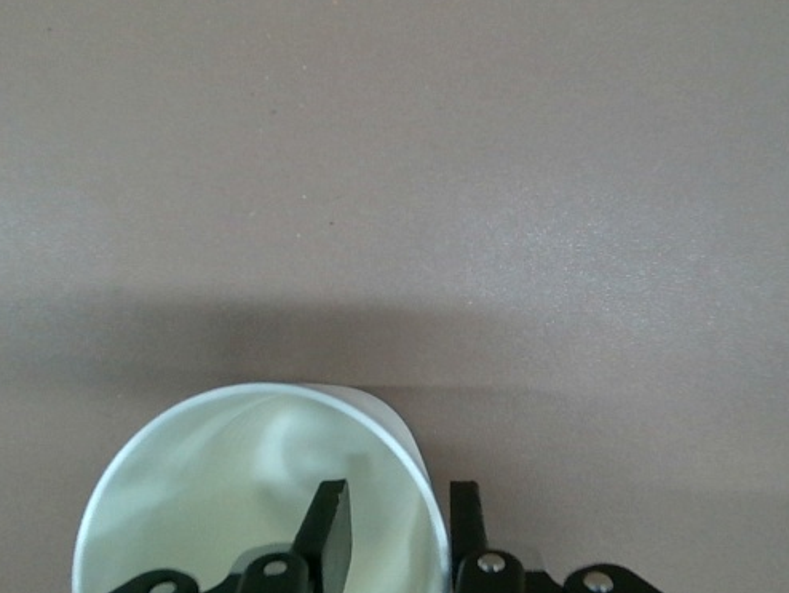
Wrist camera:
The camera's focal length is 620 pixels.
Which way should you move, and how far in each direction, so you point directly at the cup (cm)? Reply in plain English.
5.0 centimeters to the left and 0.6 centimeters up in the gripper frame.
What distance along the pointing axis separates the jaws from the cup (cm)? Tell me briefly.
The cup is 0.6 centimeters ahead.
